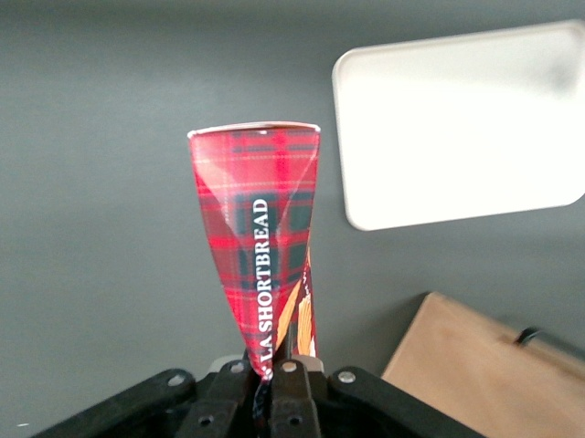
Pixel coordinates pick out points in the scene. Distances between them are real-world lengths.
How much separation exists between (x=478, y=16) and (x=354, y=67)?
0.633 feet

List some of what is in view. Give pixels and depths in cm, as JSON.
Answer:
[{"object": "plaid carton", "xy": [260, 246], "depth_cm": 11.0}]

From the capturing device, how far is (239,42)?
0.511m

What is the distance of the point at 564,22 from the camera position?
20.20 inches

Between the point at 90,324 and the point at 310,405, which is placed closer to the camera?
the point at 310,405

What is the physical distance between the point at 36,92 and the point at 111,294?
1.059 ft

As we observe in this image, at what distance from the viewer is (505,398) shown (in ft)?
1.184

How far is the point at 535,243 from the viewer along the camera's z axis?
572 mm

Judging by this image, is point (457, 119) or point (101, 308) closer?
point (457, 119)

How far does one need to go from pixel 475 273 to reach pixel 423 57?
349mm

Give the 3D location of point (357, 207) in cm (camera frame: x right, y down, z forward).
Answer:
(9.7, -2.5, 55.4)

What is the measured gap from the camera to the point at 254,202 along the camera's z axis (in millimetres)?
107

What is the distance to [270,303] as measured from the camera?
114mm

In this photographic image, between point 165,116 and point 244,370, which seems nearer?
point 244,370

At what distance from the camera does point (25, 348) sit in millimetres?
586

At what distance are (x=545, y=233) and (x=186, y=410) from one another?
0.639m

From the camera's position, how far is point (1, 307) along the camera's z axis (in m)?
0.573

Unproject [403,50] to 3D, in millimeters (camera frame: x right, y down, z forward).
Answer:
(158, -253, 515)
